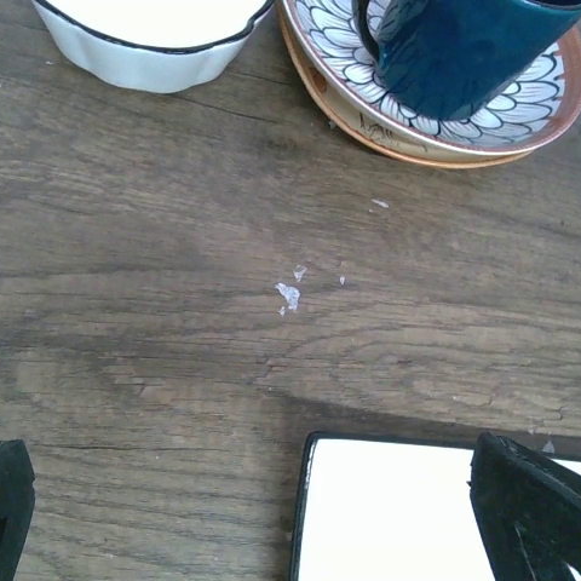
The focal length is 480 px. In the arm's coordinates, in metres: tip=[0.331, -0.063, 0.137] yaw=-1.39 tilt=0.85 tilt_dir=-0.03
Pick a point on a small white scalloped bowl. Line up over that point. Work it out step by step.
Small white scalloped bowl: pixel (201, 47)
Spot straight below the gripper: (187, 478)
Error right in the picture ≈ -0.006 m (as if seen from straight overhead; perspective puts the point's pixel right of the landing spot)
Error up in the picture ≈ 0.201 m
Picture right, in the arm's axes = (cos(yaw), sin(yaw)) = (cos(-1.39), sin(-1.39)) = (0.180, -0.984)
Picture up, in the arm's axes = (-sin(yaw), cos(yaw)) = (0.984, 0.180)
Move = error right × picture right + error up × picture up = -0.006 × (0.180, -0.984) + 0.201 × (0.984, 0.180) = (0.197, 0.042) m
Target = tip + move = (0.331, -0.063) + (0.197, 0.042) = (0.528, -0.021) m
Length of the move = √(0.197² + 0.042²) = 0.201 m
Lined up already (within 0.02 m)? 0.201 ≥ 0.02, so no
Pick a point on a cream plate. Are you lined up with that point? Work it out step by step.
Cream plate: pixel (540, 105)
Spot straight below the gripper: (187, 478)
Error right in the picture ≈ 0.211 m
Error up in the picture ≈ 0.219 m
Picture right, in the arm's axes = (cos(yaw), sin(yaw)) = (cos(-1.39), sin(-1.39)) = (0.180, -0.984)
Picture up, in the arm's axes = (-sin(yaw), cos(yaw)) = (0.984, 0.180)
Move = error right × picture right + error up × picture up = 0.211 × (0.180, -0.984) + 0.219 × (0.984, 0.180) = (0.253, -0.168) m
Target = tip + move = (0.331, -0.063) + (0.253, -0.168) = (0.584, -0.231) m
Length of the move = √(0.253² + (-0.168)²) = 0.304 m
Lined up (within 0.02 m)? 0.304 ≥ 0.02, so no
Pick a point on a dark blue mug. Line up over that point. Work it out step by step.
Dark blue mug: pixel (446, 55)
Spot straight below the gripper: (187, 478)
Error right in the picture ≈ 0.121 m
Error up in the picture ≈ 0.207 m
Picture right, in the arm's axes = (cos(yaw), sin(yaw)) = (cos(-1.39), sin(-1.39)) = (0.180, -0.984)
Picture up, in the arm's axes = (-sin(yaw), cos(yaw)) = (0.984, 0.180)
Move = error right × picture right + error up × picture up = 0.121 × (0.180, -0.984) + 0.207 × (0.984, 0.180) = (0.225, -0.082) m
Target = tip + move = (0.331, -0.063) + (0.225, -0.082) = (0.556, -0.145) m
Length of the move = √(0.225² + (-0.082)²) = 0.239 m
Lined up already (within 0.02 m)? 0.239 ≥ 0.02, so no
